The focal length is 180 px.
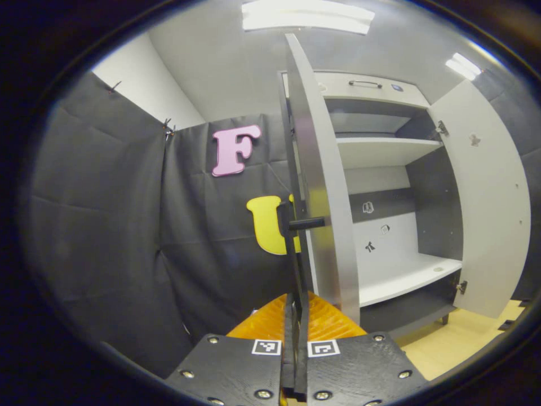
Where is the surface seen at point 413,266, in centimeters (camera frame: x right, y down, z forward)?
(52.8, 27.5, 47.9)

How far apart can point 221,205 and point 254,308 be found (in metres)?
0.64

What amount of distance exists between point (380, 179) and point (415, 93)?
1.469ft

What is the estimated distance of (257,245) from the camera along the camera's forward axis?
0.85 meters

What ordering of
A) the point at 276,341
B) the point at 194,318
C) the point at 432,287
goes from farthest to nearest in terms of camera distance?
the point at 194,318, the point at 432,287, the point at 276,341

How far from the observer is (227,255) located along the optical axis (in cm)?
85.1

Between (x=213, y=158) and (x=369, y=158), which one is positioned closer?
(x=369, y=158)

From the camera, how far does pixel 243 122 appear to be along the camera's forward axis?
1.01 m

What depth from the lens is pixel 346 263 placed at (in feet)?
0.32

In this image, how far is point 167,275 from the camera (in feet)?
2.56

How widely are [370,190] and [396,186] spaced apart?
140mm

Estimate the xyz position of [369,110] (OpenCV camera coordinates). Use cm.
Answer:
(32.5, -36.5, 47.2)

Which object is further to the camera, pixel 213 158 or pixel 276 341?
pixel 213 158

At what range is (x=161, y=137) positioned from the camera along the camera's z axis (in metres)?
0.96

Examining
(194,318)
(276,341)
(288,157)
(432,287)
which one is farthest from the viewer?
(194,318)

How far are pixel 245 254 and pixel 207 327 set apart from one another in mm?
630

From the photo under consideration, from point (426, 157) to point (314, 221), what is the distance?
69.8 cm

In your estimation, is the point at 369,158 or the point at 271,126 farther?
the point at 271,126

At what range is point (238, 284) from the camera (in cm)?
82.9

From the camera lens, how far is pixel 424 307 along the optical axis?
376mm

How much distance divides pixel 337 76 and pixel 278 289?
1.05 metres

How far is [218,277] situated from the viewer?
0.84m

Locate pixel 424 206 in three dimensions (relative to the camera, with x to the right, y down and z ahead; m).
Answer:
(0.629, 0.014, 0.544)
